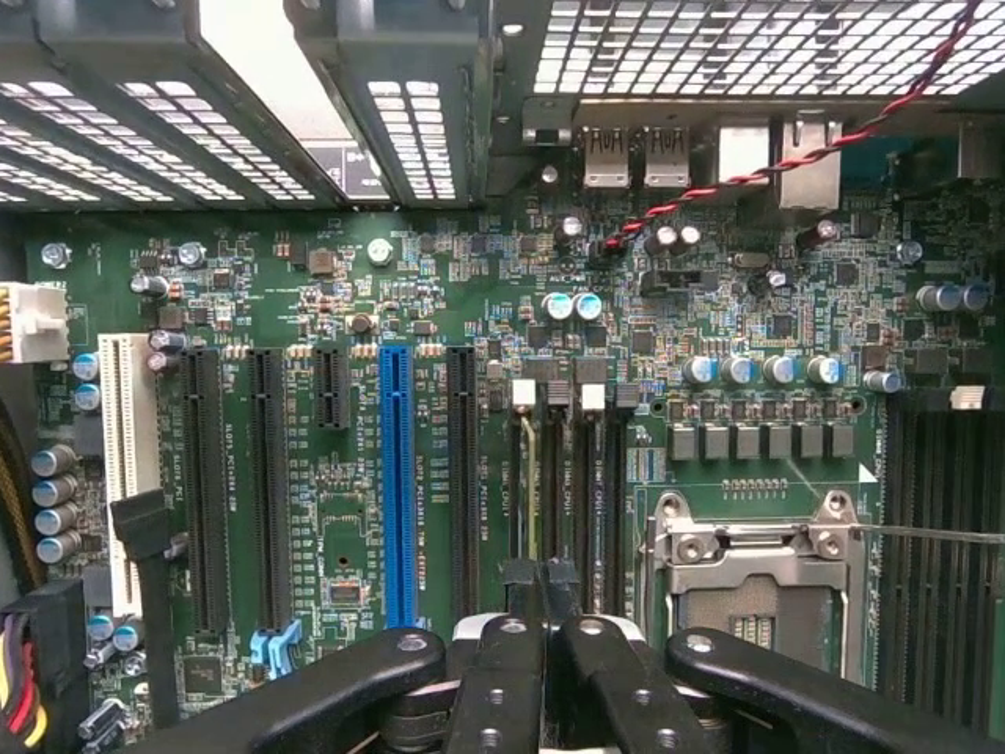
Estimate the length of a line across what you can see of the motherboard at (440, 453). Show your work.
Physical span: about 27.7 cm
Opposite edges: (40, 475), (904, 429)
Span in pixels = sqrt((904 - 40)^2 + (475 - 429)^2) = 865 px
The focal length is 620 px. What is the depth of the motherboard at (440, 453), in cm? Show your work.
Distance = focal length * physical span / span in pixels = 620 * 27.7 / 865 = 19.9 cm
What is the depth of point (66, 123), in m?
0.117
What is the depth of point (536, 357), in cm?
20.0
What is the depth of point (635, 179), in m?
0.193
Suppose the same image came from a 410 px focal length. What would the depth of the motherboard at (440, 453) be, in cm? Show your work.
Distance = focal length * physical span / span in pixels = 410 * 27.7 / 865 = 13.1 cm
